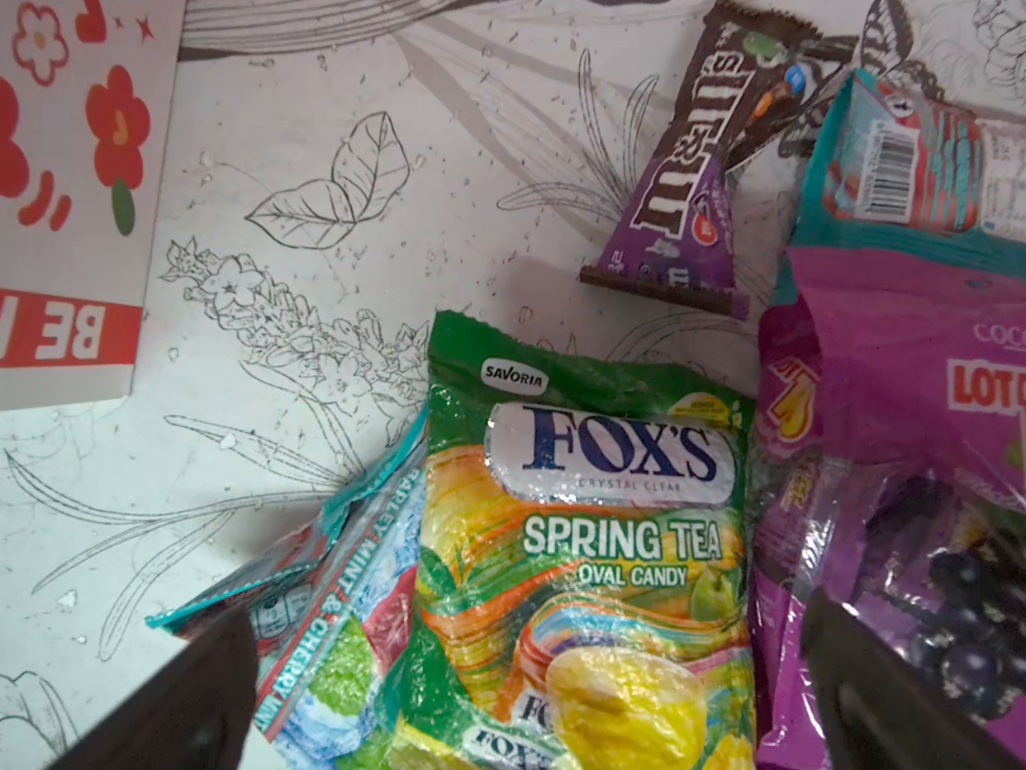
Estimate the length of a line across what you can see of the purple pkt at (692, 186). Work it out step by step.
Physical size ≈ 11.5 cm
Edge pixels: (662, 298), (741, 5)
Apparent size = sqrt((741 - 662)^2 + (298 - 5)^2) = 303 px
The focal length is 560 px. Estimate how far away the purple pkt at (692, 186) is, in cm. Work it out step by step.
Depth = focal length * physical size / apparent size = 560 * 11.5 / 303 = 21.3 cm
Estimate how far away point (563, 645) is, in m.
0.176
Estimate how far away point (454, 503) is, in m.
0.176
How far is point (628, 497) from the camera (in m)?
0.187
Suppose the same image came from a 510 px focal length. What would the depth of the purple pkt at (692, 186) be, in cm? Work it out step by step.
Depth = focal length * physical size / apparent size = 510 * 11.5 / 303 = 19.4 cm
